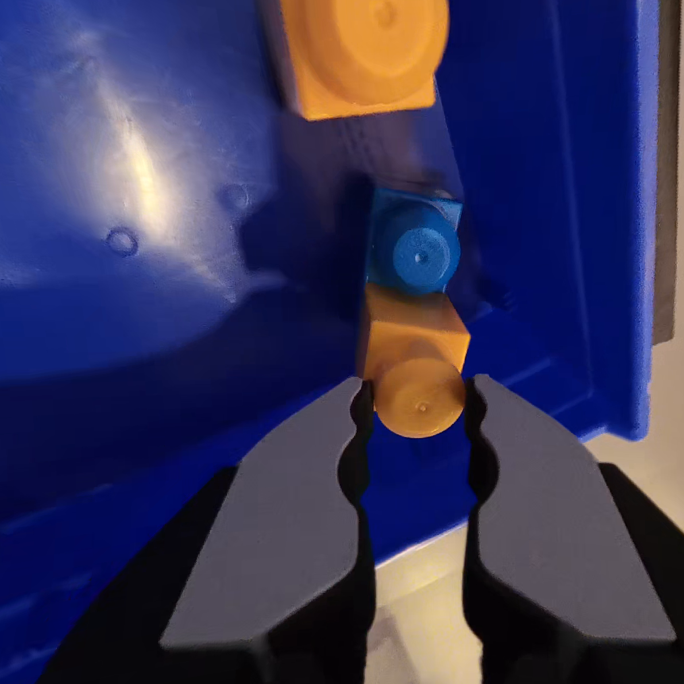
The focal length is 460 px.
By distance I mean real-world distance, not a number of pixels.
Prompt: Point column 227, row 260 from point column 333, row 507, distance?
Response: approx. 14.2 cm

Prompt: Could you tell me how far apart point column 66, row 85 and point column 408, row 69 really are?
Response: approx. 12.7 cm

Prompt: Can you tell how far point column 66, row 85 is from the camera?
Response: approx. 17.6 cm

Prompt: i need the depth for point column 333, row 507
Response: approx. 8.2 cm

Prompt: How much extra distance from the camera does point column 353, row 290 have compared with point column 293, row 43?
Response: approx. 10.7 cm

Prompt: Tell me the distance between the camera and point column 408, row 69.
Response: approx. 9.7 cm

Prompt: How much deeper does point column 227, row 260 sit in the image than point column 268, row 547?
Response: approx. 12.8 cm

